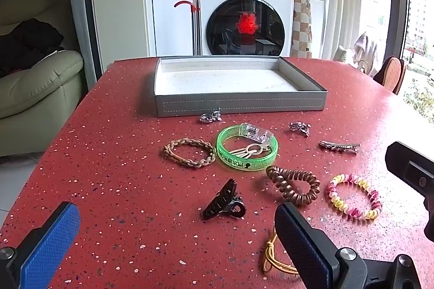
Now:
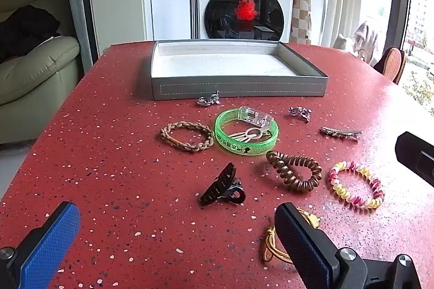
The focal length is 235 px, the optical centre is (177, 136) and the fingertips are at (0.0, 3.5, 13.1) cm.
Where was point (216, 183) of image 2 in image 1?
[217, 198]
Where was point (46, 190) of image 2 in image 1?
[54, 204]
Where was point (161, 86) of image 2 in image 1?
[164, 104]
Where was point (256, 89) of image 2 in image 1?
[257, 105]
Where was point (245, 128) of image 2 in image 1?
[246, 144]
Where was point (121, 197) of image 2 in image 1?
[126, 212]
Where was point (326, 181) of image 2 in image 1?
[324, 194]
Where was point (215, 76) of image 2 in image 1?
[217, 93]
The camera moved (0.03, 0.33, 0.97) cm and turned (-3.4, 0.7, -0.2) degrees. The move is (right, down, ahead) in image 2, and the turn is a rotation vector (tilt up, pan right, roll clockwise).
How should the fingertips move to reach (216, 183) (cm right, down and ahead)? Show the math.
Match in image 1: (217, 198)
Lens distortion: small
With the camera's turn undone = (217, 198) rotated by (3.4, -0.7, 0.2) degrees = (213, 183)
Shift in x = 213 - 216 = -3 px, too small to triangulate
Estimated depth ~ 19.3 cm
Right of the camera ~ 3.3 cm
Down from the camera ~ 4.0 cm
From the fingertips = (right, down, depth) - fingertips = (3.3, 4.0, 19.3) - (0.0, 3.5, 13.1) = (3.3, 0.5, 6.2) cm
Between the fingers? no
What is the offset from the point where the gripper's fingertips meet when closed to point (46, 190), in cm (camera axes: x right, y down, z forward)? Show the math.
Match in image 1: (54, 204)
Lens distortion: too large to triangulate
Estimated depth ~ 21.4 cm
Right of the camera ~ -13.6 cm
Down from the camera ~ 5.7 cm
From the fingertips = (right, down, depth) - fingertips = (-13.6, 5.7, 21.4) - (0.0, 3.5, 13.1) = (-13.6, 2.2, 8.3) cm
Between the fingers? no
